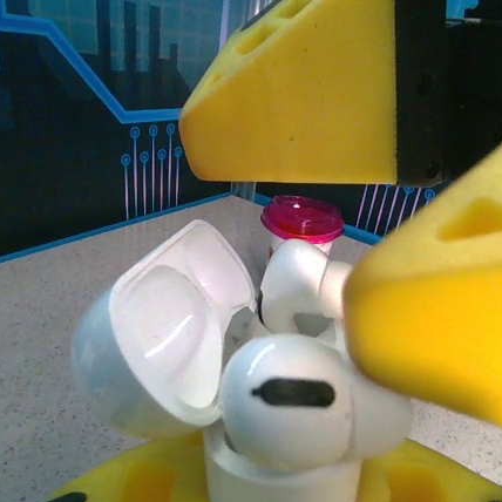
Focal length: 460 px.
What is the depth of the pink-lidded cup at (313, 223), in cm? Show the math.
True span ≈ 9.0 cm
Edge pixels: (266, 226), (343, 222)
Span in pixels = √((343 − 266)² + (226 − 222)²) = 77 px
Depth = focal length × true span ÷ span in pixels = 460 × 9.0 ÷ 77 = 53.8 cm
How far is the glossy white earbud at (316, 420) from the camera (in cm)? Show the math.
True span ≈ 1.5 cm
Edge pixels: (316, 339), (316, 467)
Span in pixels = 467 − 339 = 128 px
Depth = focal length × true span ÷ span in pixels = 460 × 1.5 ÷ 128 = 5.4 cm
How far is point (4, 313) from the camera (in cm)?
45.4
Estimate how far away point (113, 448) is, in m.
0.33
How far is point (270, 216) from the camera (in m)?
0.51
